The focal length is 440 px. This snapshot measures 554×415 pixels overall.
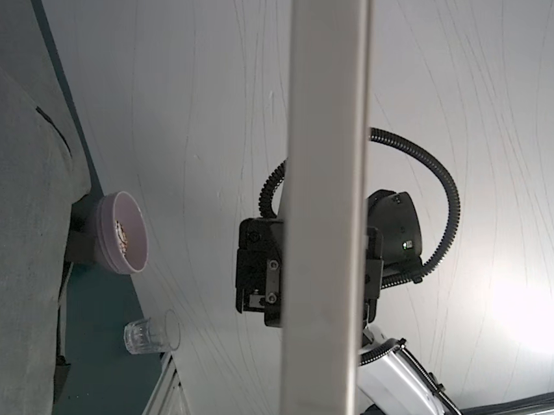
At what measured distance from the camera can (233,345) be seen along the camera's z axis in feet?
2.81

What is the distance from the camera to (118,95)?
0.75 metres

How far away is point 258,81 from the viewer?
2.430 feet

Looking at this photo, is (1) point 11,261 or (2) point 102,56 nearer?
(1) point 11,261

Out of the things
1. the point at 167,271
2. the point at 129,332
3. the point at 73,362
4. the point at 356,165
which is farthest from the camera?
the point at 167,271

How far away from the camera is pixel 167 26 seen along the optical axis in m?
0.72

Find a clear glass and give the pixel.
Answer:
(152, 331)

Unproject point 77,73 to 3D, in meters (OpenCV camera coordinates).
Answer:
(-0.317, -0.198, 0.745)

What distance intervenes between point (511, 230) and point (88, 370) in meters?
0.74

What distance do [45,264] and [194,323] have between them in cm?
43.3

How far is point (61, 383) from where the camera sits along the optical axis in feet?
1.61

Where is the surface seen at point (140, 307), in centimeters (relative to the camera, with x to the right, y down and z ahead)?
(-23.7, 16.8, 77.3)

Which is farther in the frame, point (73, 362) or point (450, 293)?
point (450, 293)

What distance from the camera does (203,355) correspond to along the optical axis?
864mm

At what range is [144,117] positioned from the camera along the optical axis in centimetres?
75.9

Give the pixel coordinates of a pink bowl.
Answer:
[123, 232]

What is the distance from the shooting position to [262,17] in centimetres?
71.8

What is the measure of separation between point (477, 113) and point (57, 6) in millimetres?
696

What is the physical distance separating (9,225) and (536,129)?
793 millimetres
